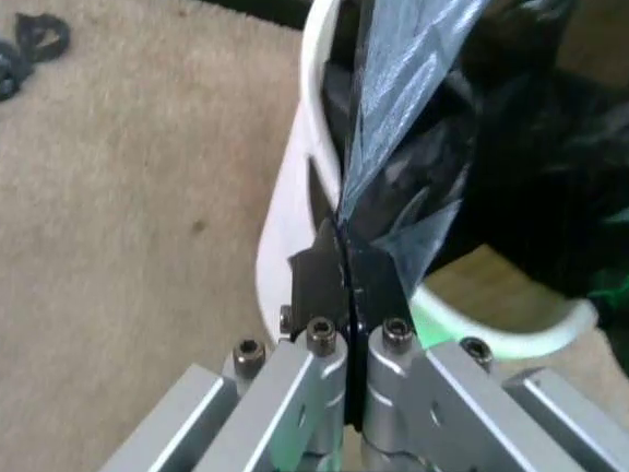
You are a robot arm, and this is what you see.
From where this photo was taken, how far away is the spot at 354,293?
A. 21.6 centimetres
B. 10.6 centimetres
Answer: B
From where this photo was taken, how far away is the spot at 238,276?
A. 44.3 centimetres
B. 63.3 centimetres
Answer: A
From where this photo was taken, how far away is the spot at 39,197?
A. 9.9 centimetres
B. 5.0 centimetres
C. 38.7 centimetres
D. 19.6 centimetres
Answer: C
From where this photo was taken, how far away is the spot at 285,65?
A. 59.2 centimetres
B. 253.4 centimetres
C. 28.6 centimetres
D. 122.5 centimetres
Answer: A
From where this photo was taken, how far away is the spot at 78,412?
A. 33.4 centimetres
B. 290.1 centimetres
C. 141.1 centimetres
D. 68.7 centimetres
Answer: A
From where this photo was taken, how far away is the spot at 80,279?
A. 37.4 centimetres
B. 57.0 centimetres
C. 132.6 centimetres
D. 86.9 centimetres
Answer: A
